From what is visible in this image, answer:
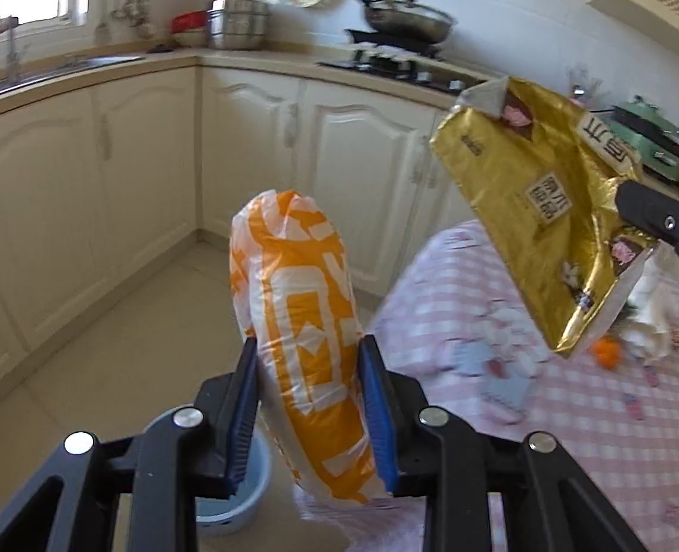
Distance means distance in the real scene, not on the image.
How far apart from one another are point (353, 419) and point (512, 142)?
0.533 feet

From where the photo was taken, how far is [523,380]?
245 mm

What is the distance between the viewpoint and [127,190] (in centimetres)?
97.3

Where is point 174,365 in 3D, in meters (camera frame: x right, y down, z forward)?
(-0.482, 0.271, 0.989)

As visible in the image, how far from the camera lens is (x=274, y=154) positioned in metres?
1.122

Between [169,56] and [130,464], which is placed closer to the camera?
[130,464]

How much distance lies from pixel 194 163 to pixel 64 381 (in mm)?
885

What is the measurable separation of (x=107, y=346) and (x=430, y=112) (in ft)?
3.853

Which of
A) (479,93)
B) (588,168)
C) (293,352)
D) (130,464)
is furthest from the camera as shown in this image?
(479,93)

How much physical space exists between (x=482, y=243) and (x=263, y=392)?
356mm

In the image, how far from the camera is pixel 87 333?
98.2 centimetres

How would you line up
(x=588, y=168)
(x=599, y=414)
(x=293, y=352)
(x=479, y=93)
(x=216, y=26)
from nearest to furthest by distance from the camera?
1. (x=293, y=352)
2. (x=588, y=168)
3. (x=479, y=93)
4. (x=599, y=414)
5. (x=216, y=26)

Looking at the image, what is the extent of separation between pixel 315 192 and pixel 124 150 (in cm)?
61.3

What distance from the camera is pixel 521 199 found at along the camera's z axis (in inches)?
6.89

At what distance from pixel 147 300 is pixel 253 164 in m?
0.606

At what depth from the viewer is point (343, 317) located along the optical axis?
0.398ft

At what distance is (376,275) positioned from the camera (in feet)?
4.032

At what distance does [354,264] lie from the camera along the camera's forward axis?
124.2cm

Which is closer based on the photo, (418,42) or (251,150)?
(418,42)

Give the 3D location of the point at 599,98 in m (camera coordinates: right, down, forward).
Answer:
(1.043, -0.664, 1.044)

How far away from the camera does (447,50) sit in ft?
3.956

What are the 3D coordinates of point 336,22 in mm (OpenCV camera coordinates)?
(10, -1065, 1285)

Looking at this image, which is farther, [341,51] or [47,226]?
[341,51]
